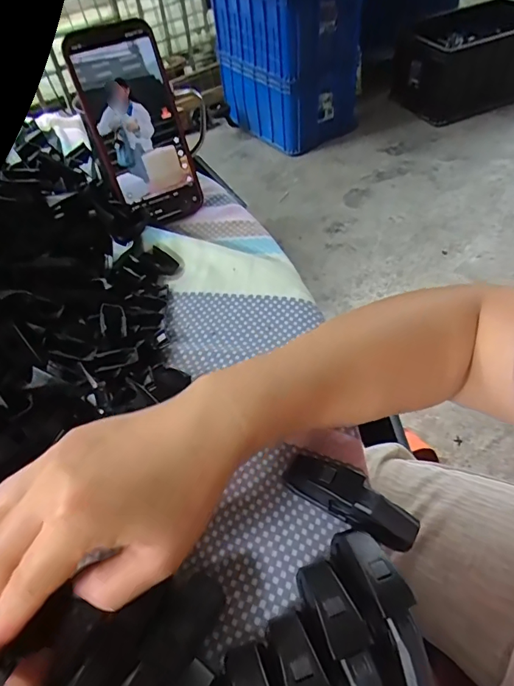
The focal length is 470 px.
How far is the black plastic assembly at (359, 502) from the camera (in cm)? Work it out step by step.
Edges: (290, 461), (416, 536)
Actual size across the line of sight ≈ 7.7 cm
Size in the image = sqrt((416 - 290)^2 + (536 - 461)^2) = 147 px
Depth = focal length * actual size / size in the image = 470 * 7.7 / 147 = 24.6 cm
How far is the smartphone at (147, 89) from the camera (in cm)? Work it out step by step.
Edges: (101, 24), (166, 222)
Actual size across the line of sight ≈ 18.3 cm
Size in the image = sqrt((166 - 101)^2 + (222 - 24)^2) = 208 px
Depth = focal length * actual size / size in the image = 470 * 18.3 / 208 = 41.4 cm
